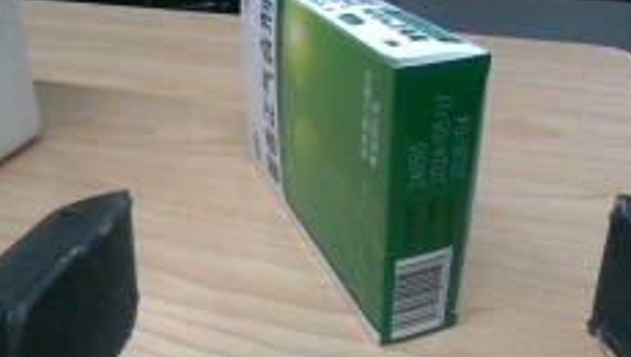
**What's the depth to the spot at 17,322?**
61 millimetres

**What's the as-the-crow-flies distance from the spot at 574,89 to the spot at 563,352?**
249 millimetres

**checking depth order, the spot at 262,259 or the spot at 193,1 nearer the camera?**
the spot at 262,259

